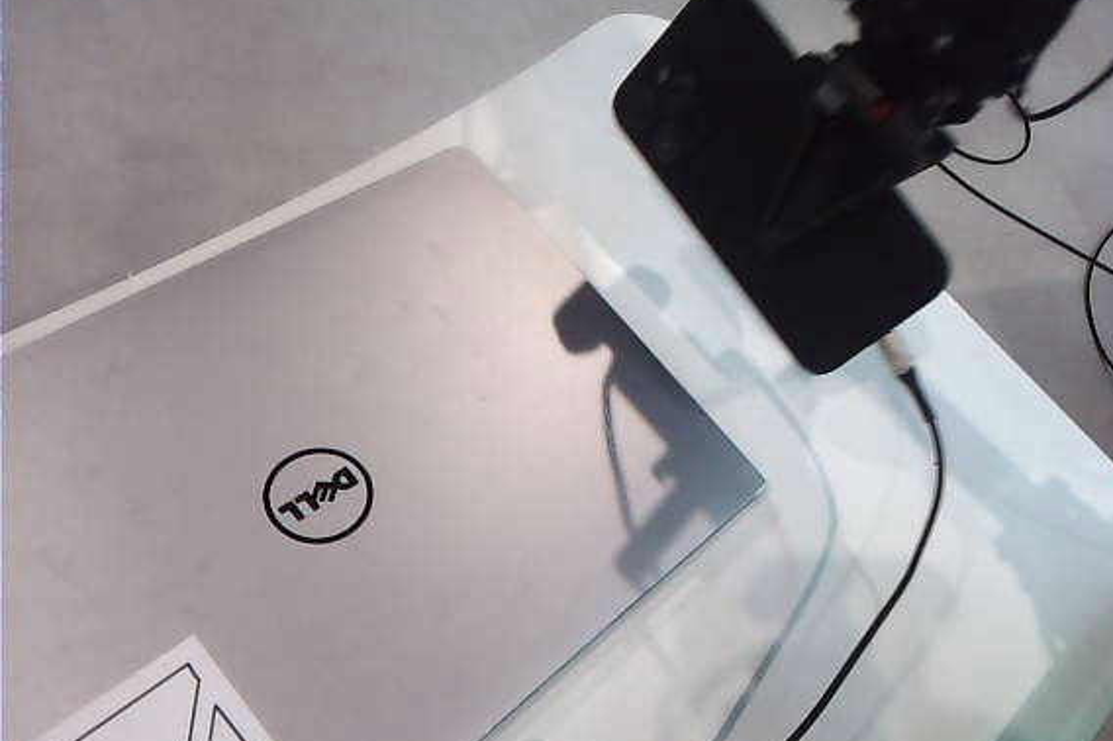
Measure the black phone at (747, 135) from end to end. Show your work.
True size: about 16.8 cm
Opposite edges: (668, 29), (892, 327)
Size in the image = sqrt((892 - 668)^2 + (327 - 29)^2) = 373 px
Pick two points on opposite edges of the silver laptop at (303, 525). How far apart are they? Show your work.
True size: about 22.5 cm
Opposite edges: (111, 305), (484, 732)
Size in the image = sqrt((484 - 111)^2 + (732 - 305)^2) = 567 px
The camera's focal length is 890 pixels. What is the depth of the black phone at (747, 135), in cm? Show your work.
Depth = focal length * true size / size in the image = 890 * 16.8 / 373 = 40.1 cm
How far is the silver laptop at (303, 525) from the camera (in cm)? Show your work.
Depth = focal length * true size / size in the image = 890 * 22.5 / 567 = 35.3 cm
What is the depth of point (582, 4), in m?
1.509
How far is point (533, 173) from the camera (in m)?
0.474
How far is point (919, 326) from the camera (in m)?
0.506
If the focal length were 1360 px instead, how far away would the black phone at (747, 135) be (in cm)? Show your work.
Depth = focal length * true size / size in the image = 1360 * 16.8 / 373 = 61.3 cm
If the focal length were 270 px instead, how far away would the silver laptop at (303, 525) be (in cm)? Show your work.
Depth = focal length * true size / size in the image = 270 * 22.5 / 567 = 10.7 cm
